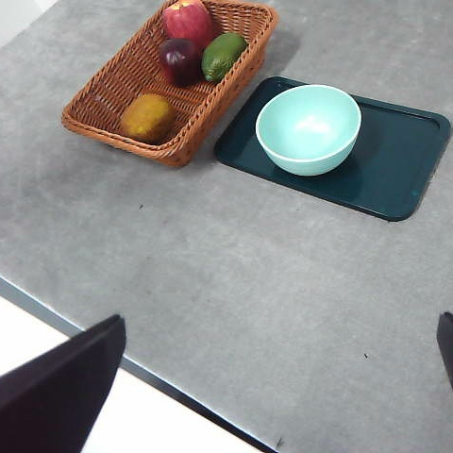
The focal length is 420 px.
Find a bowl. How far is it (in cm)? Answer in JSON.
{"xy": [309, 129], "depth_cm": 53.2}
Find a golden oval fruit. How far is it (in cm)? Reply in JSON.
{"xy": [147, 118], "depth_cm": 54.4}
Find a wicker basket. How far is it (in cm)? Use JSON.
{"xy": [112, 89], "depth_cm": 59.6}
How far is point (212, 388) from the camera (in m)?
0.403
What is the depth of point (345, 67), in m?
0.609
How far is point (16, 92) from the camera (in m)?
0.695
